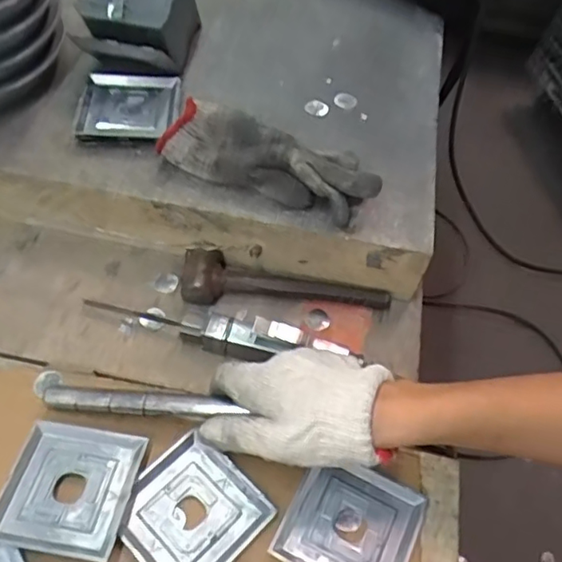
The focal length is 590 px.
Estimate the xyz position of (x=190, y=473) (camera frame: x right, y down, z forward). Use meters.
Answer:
(-0.067, 0.143, 0.437)

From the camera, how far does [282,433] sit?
15.69 inches

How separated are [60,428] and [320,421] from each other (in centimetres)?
20.6

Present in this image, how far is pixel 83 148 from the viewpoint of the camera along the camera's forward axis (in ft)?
1.770

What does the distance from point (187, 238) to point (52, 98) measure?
209 mm

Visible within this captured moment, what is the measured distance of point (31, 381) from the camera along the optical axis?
47.5 centimetres

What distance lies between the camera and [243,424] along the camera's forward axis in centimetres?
41.9

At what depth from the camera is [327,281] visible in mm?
551

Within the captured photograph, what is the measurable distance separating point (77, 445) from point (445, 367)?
1.287m

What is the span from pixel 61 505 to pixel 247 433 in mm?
140

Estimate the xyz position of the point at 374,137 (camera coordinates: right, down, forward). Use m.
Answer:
(0.095, -0.147, 0.603)

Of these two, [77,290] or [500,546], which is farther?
[500,546]

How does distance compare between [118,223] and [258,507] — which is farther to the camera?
[118,223]

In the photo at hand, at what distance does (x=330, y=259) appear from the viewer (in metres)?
0.526

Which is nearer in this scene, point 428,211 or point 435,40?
point 428,211

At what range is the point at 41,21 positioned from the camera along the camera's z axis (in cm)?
54.9

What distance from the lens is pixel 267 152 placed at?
494mm

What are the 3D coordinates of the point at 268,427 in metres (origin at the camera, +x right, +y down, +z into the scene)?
(-0.009, 0.101, 0.407)

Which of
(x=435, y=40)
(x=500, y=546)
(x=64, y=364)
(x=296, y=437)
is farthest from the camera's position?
(x=500, y=546)

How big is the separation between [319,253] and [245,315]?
3.50 inches

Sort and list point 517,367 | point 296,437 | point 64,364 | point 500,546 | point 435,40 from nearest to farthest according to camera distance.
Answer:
point 296,437
point 64,364
point 435,40
point 500,546
point 517,367

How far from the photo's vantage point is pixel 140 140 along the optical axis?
0.548m

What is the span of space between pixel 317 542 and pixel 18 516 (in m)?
0.209
